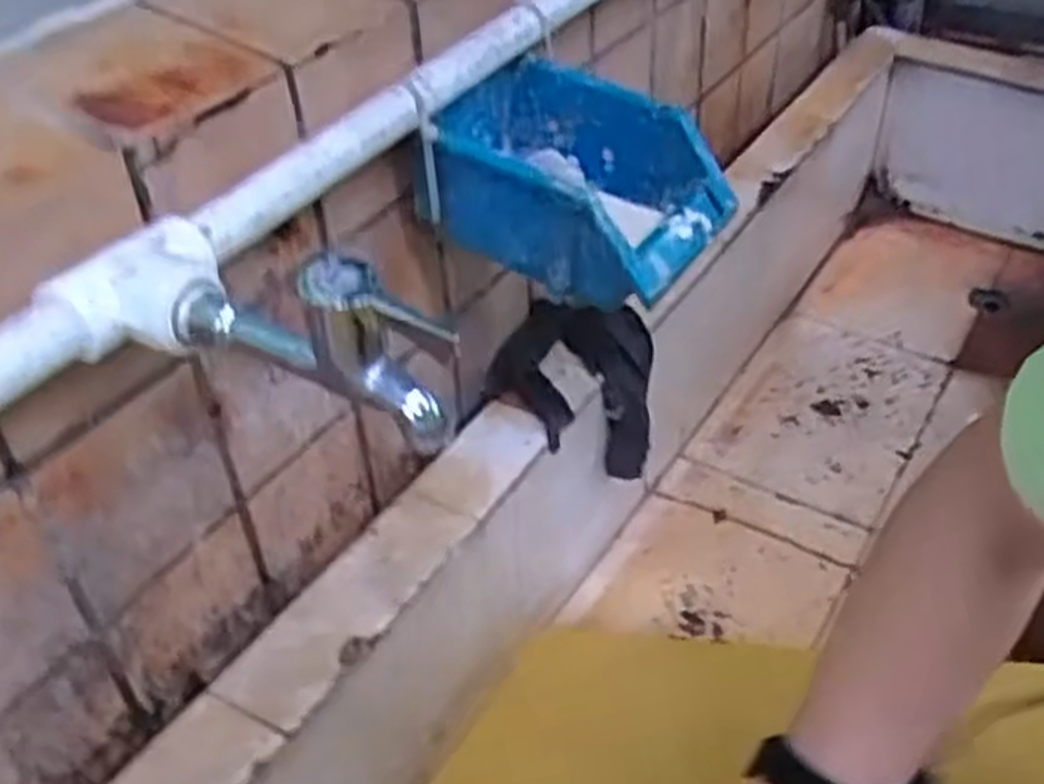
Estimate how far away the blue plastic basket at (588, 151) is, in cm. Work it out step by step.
Opposite edges: (441, 112), (703, 251)
Physical size ≈ 17.9 cm
Apparent size = √((703 - 441)² + (251 - 112)²) = 297 px
Focal length ≈ 1050 px
Depth = focal length · physical size / apparent size = 1050 · 17.9 / 297 = 63.3 cm
